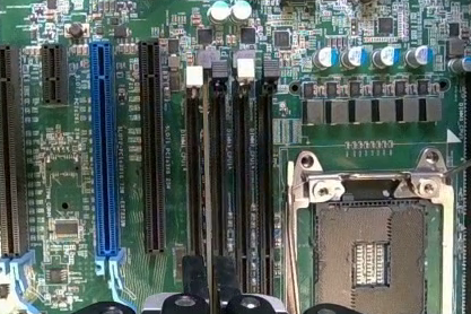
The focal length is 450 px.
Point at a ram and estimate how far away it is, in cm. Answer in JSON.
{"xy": [208, 207], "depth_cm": 18.9}
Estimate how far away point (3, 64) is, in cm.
18.4
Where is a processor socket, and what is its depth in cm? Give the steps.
Location: (371, 258)
Endpoints: (285, 236), (453, 238)
Size in pixels = sqrt((453 - 285)^2 + (238 - 236)^2) = 168 px
Physical size ≈ 7.7 cm
Distance = focal length * physical size / size in pixels = 450 * 7.7 / 168 = 20.6 cm
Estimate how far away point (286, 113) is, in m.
0.19
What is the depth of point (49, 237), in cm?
19.6
